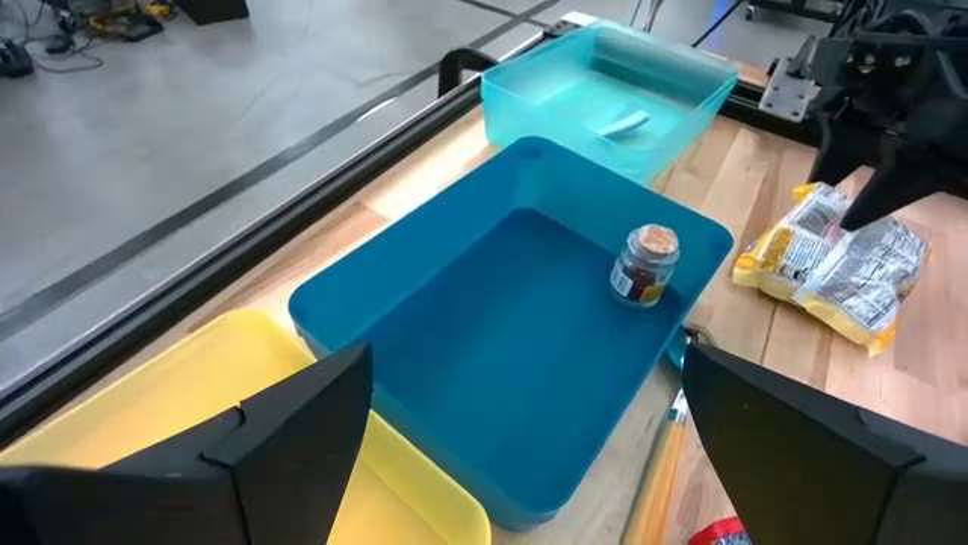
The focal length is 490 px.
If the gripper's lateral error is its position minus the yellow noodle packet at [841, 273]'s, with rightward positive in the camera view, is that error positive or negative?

negative

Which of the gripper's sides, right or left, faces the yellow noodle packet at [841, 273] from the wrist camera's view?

right

